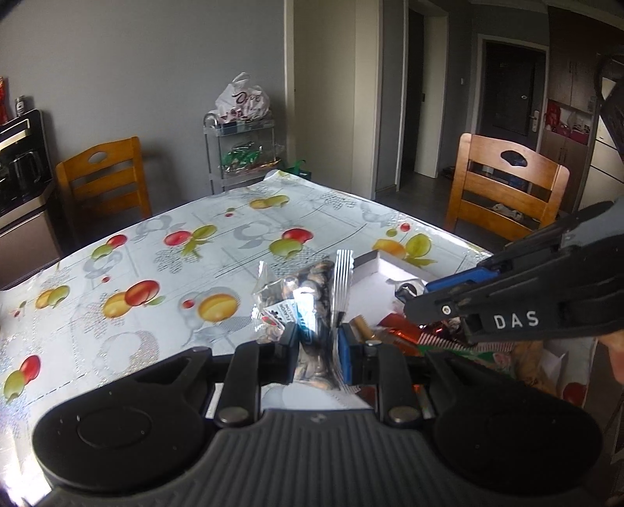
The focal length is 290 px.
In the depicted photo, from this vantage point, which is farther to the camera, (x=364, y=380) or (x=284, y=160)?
(x=284, y=160)

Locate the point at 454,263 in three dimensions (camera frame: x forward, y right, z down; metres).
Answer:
(0.417, 0.217, 0.006)

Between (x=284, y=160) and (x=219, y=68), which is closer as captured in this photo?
(x=219, y=68)

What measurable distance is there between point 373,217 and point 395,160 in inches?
91.89

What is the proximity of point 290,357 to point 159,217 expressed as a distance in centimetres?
61.2

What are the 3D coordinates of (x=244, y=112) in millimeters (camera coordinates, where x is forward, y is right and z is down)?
(1208, -338, -694)

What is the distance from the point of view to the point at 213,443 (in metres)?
0.048

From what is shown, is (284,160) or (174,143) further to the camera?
(284,160)

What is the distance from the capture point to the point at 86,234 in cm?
102.9

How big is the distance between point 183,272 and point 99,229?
1.042m

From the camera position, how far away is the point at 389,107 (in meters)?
2.210

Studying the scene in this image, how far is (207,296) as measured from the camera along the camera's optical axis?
1.248 ft

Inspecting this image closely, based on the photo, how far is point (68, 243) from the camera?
3.010ft

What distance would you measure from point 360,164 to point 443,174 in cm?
141.7

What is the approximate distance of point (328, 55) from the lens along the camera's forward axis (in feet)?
5.841

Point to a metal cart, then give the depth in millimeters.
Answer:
(242, 152), 1412 millimeters

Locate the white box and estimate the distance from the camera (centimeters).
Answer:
(371, 267), 40.7 centimeters

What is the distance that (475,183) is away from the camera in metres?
0.912

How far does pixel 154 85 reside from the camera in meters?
1.035
